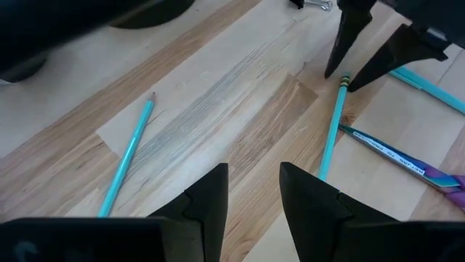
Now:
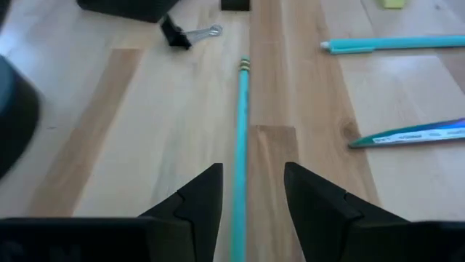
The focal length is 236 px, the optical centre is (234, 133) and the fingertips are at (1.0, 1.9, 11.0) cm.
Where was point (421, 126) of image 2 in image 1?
[385, 145]
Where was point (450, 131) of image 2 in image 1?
[401, 159]
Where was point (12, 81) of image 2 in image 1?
out of view
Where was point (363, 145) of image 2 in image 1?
[345, 130]
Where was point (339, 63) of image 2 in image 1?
[387, 82]
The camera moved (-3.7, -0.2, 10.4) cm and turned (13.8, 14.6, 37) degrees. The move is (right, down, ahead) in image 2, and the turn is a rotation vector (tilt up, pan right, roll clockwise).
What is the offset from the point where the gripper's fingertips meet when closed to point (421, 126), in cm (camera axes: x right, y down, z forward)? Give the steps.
Same point in image 1: (385, 145)
Lens distortion: small
Corrected for the turn = (385, 145) rotated by (-13.8, -14.6, -37) degrees = (310, 129)
Shift in x = 310 - 421 = -111 px
Pixels from centre = 310 - 234 = 76 px
Depth = (focal length * move right - pixels from centre * move ahead) / shift = (236 * (-3.7) - 76 * 10.4) / (-111) = (-873.2 - 790.4) / (-111) = -1663.6 / (-111) = 15.0 cm
Right of the camera ≈ 12.1 cm
Down from the camera ≈ -0.4 cm
From the fingertips = (right, down, depth) - fingertips = (12.1, -0.4, 15.0) - (1.0, 1.9, 11.0) = (11.1, -2.3, 4.0) cm
Between the fingers? no
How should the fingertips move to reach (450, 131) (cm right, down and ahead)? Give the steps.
Same point in image 1: (401, 159)
Lens distortion: small
Corrected for the turn = (401, 159) rotated by (-13.8, -14.6, -37) degrees = (328, 130)
Shift in x = 328 - 450 = -122 px
Pixels from centre = 328 - 234 = 94 px
Depth = (focal length * move right - pixels from centre * move ahead) / shift = (236 * (-3.7) - 94 * 10.4) / (-122) = (-873.2 - 977.6) / (-122) = -1850.8 / (-122) = 15.2 cm
Right of the camera ≈ 14.1 cm
Down from the camera ≈ -0.1 cm
From the fingertips = (right, down, depth) - fingertips = (14.1, -0.1, 15.2) - (1.0, 1.9, 11.0) = (13.1, -2.0, 4.2) cm
Between the fingers? no
